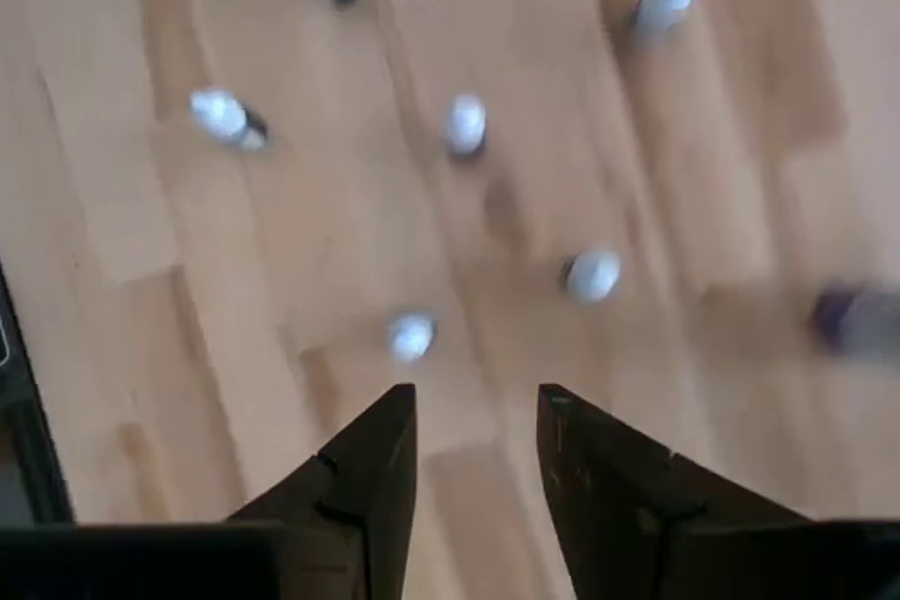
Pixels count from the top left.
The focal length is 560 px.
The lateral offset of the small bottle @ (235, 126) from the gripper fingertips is 9.3 centimetres left.
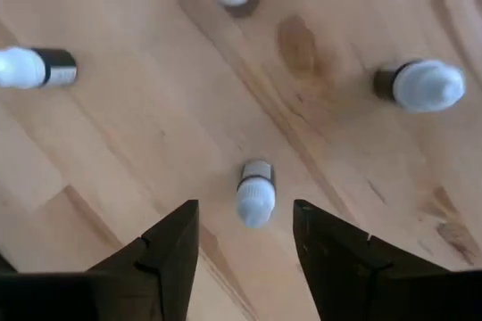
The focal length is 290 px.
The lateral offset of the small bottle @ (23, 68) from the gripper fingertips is 9.7 centimetres left.
